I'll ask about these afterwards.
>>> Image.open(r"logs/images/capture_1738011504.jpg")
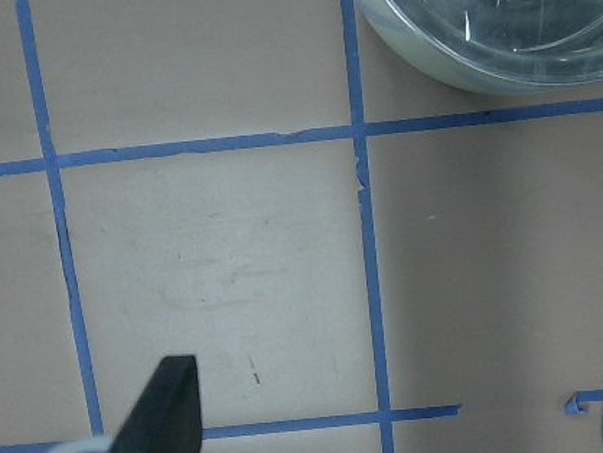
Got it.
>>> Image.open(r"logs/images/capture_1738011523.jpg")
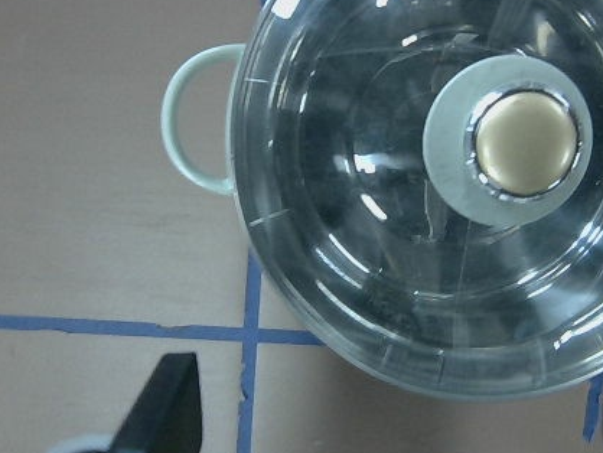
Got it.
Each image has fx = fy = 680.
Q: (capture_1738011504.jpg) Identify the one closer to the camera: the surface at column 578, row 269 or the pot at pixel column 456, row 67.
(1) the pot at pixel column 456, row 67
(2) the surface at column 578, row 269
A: (1) the pot at pixel column 456, row 67
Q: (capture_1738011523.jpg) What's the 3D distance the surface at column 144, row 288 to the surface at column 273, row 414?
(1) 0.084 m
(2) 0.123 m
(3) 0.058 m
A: (2) 0.123 m
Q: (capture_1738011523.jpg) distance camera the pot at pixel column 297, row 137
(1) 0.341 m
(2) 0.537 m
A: (1) 0.341 m
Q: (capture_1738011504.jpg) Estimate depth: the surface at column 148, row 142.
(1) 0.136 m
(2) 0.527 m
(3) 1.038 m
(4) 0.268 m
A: (2) 0.527 m
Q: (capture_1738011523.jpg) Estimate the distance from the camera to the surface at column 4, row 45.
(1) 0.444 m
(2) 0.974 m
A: (1) 0.444 m
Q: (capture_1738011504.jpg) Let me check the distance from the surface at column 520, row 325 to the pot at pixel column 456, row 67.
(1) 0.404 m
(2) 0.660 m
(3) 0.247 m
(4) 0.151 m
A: (3) 0.247 m
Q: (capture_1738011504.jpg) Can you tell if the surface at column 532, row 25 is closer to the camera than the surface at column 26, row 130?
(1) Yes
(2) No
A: (1) Yes
